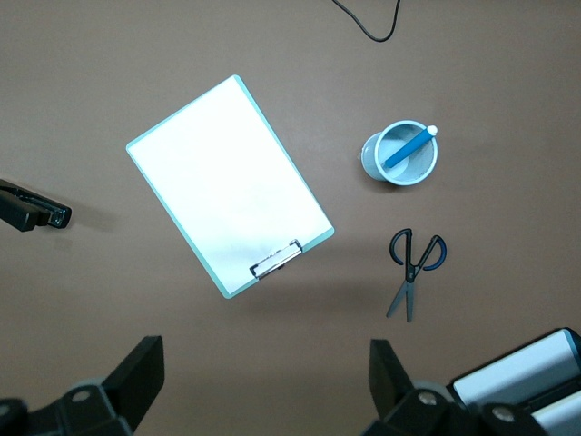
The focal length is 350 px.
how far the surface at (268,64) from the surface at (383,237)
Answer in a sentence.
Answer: A string stretched from the surface at (268,64) to the surface at (383,237) would measure 13.6 in.
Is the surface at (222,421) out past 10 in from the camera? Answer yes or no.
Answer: Yes.
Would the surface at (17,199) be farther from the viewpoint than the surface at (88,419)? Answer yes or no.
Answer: Yes.
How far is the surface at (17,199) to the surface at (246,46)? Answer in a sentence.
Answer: Between the surface at (17,199) and the surface at (246,46), the distance is 16.8 in.
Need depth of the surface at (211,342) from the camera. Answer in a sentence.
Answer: The estimated depth of the surface at (211,342) from the camera is 24.1 in.
